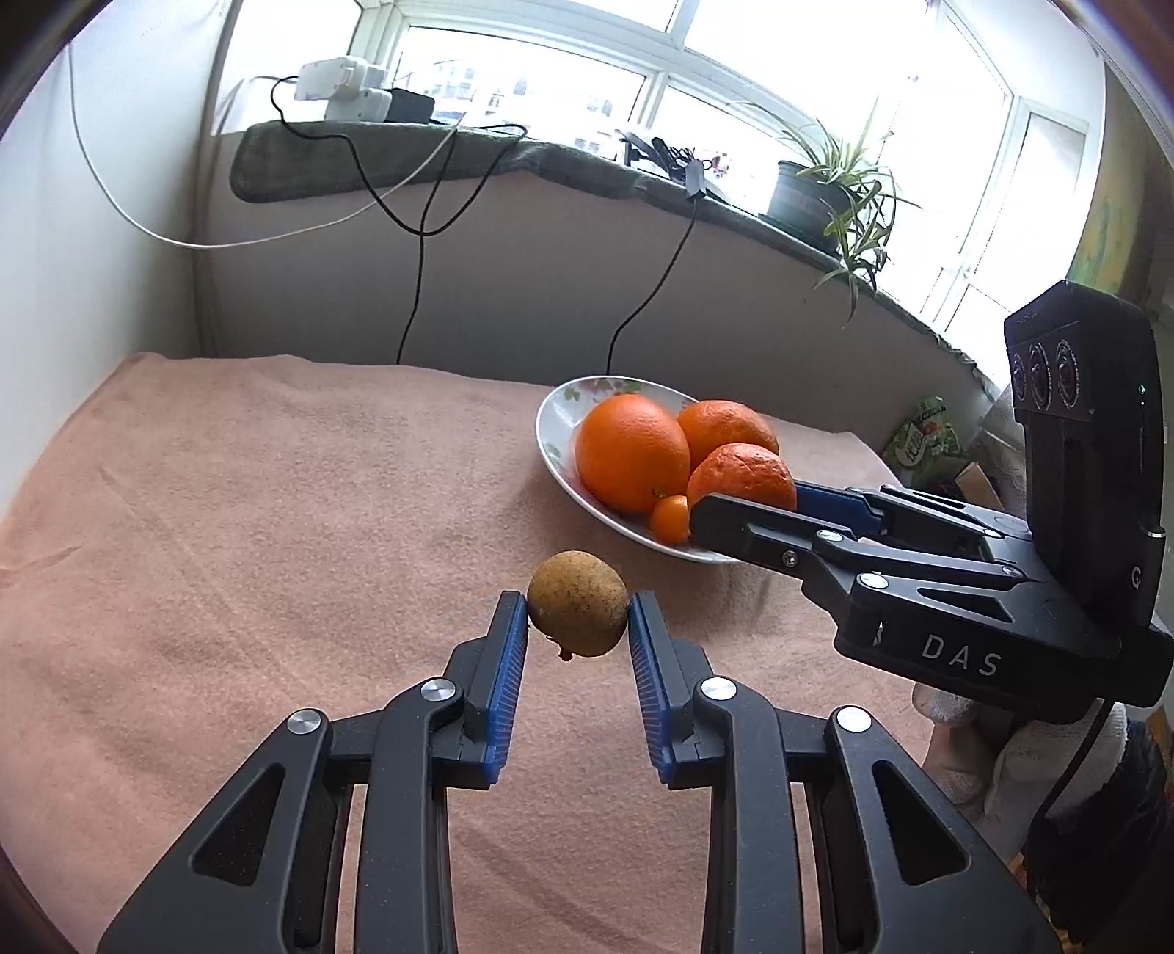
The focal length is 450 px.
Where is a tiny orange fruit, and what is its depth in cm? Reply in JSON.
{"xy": [670, 514], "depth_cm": 22.5}
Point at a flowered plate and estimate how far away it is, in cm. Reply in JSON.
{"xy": [564, 409], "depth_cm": 29.8}
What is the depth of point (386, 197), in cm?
33.2
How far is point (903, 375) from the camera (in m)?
0.660
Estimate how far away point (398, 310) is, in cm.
41.3
